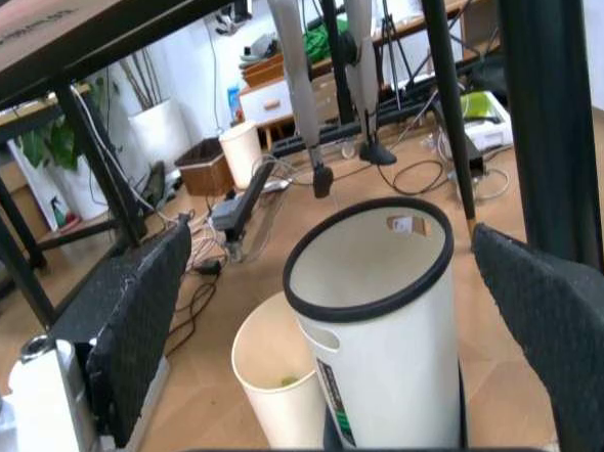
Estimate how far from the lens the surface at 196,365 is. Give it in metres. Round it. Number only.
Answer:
1.08
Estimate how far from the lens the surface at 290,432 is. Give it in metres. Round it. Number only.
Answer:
0.60
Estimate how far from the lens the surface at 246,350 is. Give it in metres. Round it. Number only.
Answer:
0.69
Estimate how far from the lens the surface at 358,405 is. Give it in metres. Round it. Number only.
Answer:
0.41
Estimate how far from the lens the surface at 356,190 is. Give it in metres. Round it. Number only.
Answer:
1.62
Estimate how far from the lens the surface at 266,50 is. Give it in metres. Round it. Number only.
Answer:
2.34
